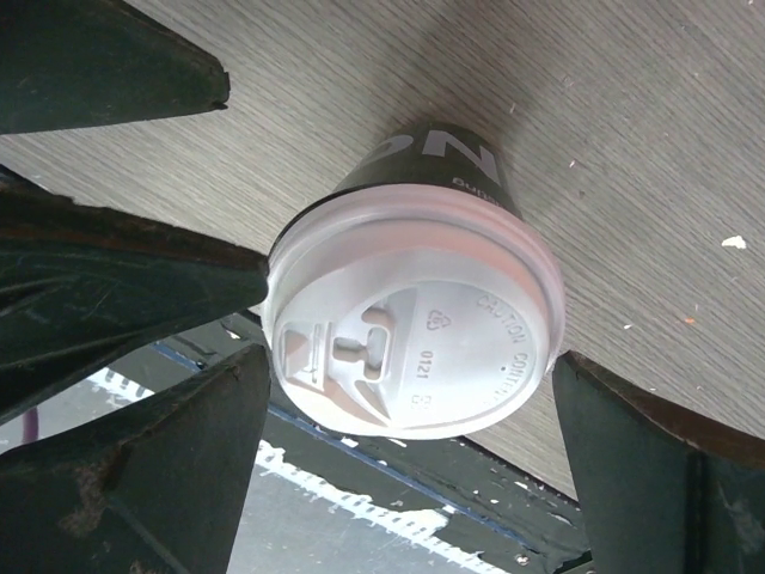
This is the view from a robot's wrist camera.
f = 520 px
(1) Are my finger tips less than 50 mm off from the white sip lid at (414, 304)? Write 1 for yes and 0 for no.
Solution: 1
